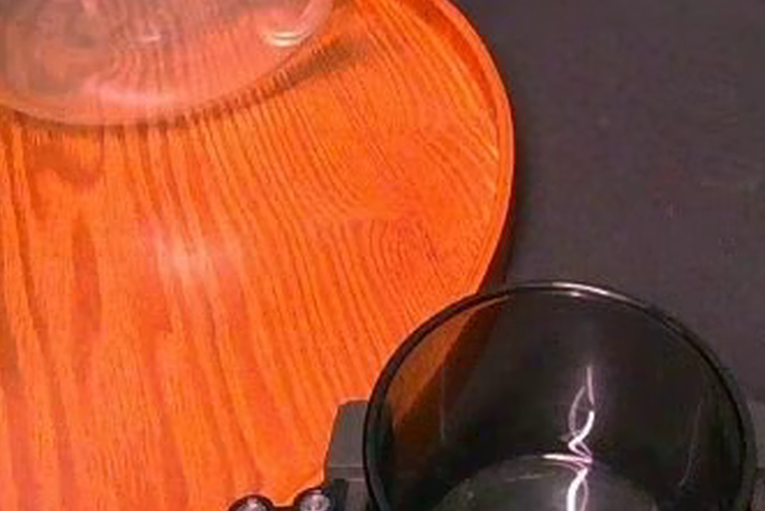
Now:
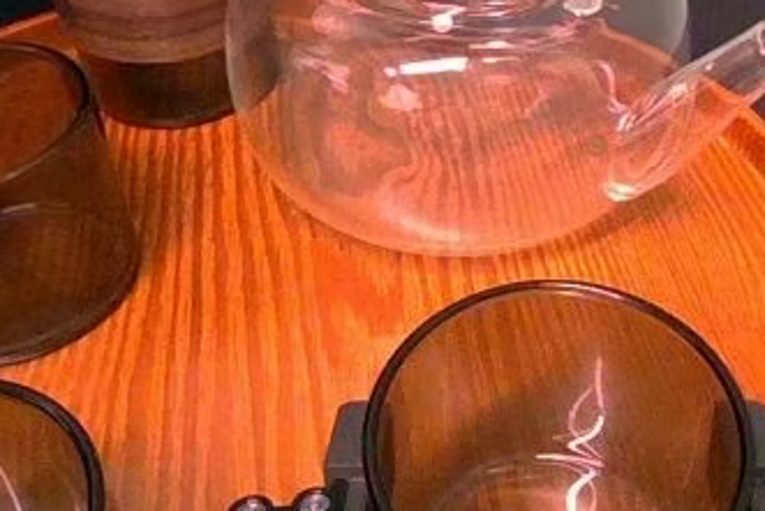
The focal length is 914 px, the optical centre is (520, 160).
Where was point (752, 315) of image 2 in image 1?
[409, 125]
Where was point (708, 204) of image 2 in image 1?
[379, 53]
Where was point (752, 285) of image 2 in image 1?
[411, 104]
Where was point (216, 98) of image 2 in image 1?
out of view
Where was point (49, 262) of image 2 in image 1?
out of view
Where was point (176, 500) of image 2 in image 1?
out of view
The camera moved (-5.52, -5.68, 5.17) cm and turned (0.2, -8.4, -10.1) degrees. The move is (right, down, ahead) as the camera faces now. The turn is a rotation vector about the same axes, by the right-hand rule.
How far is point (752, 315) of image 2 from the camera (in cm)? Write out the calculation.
Match in image 1: (409, 125)
Lens distortion: small
Without the rotation = (409, 125) rotated by (-0.2, 8.4, 10.1) degrees = (550, 121)
Shift in x = 550 − 752 = -202 px
Pixels from centre = 550 − 520 = 30 px
Depth = (focal length × move right − pixels from centre × move ahead) ÷ shift = (914 × (-5.52) − 30 × 5.17) ÷ (-202) = (-5045.28 − 155.1) ÷ (-202) = -5200.38 ÷ (-202) = 25.7 cm
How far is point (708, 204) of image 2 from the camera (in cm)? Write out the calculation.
Match in image 1: (379, 53)
Lens distortion: small
Without the rotation = (379, 53) rotated by (-0.2, 8.4, 10.1) degrees = (534, 46)
Shift in x = 534 − 708 = -174 px
Pixels from centre = 534 − 520 = 14 px
Depth = (focal length × move right − pixels from centre × move ahead) ÷ shift = (914 × (-5.52) − 14 × 5.17) ÷ (-174) = (-5045.28 − 72.38) ÷ (-174) = -5117.66 ÷ (-174) = 29.4 cm
